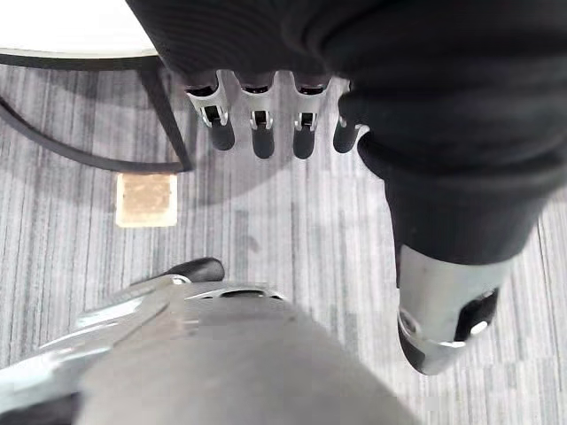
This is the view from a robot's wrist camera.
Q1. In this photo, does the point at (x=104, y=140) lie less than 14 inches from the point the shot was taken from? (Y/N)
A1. N

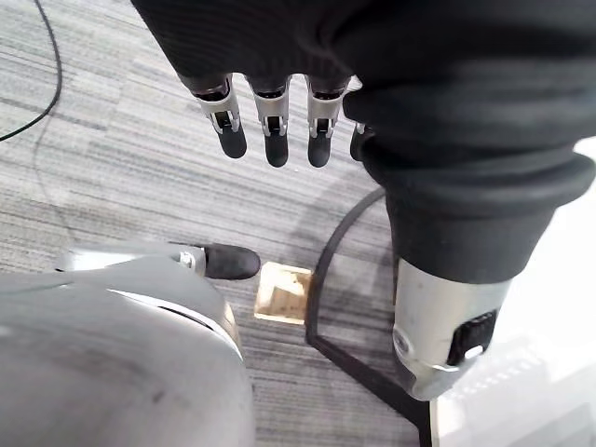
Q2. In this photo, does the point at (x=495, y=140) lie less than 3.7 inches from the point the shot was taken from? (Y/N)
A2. Y

